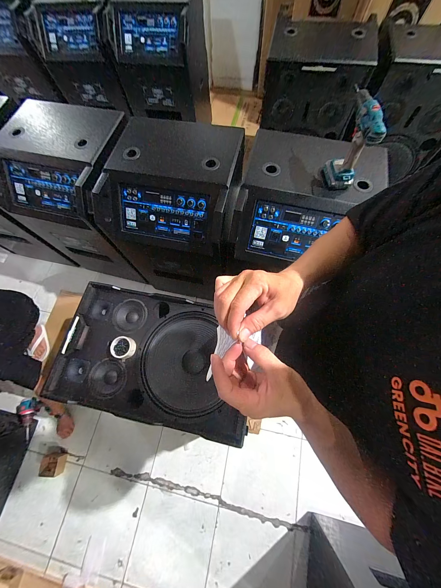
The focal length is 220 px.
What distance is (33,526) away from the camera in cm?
115.9

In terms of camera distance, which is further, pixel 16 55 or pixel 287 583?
pixel 16 55

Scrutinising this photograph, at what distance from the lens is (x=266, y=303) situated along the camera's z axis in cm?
27.6

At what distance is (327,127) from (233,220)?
43.32 inches

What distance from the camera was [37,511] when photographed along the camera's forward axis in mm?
1178

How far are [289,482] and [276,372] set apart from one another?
1351 millimetres

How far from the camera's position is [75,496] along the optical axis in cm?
119.9

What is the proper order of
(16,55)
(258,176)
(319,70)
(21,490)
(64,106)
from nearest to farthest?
(258,176), (64,106), (319,70), (21,490), (16,55)

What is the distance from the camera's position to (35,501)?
118.5cm

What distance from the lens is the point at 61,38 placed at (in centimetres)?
137.8

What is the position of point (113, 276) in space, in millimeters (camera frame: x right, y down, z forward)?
(-788, -128, 1589)

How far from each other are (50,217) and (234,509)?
173.6cm

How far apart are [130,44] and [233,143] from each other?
121.2 centimetres

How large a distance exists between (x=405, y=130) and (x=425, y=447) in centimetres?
175.8

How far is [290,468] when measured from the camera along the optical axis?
120.9 centimetres

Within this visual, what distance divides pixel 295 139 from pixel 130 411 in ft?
4.055

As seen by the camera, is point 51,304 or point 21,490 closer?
point 21,490

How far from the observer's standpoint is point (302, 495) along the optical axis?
114.5cm

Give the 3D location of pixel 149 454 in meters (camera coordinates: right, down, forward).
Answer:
(-0.408, 0.922, 1.240)

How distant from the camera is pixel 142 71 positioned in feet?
4.757

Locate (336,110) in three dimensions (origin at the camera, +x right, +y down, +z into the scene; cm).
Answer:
(67.1, -106.3, 124.5)

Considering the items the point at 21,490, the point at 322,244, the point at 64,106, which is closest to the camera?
the point at 322,244

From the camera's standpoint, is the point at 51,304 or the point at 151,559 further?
the point at 51,304
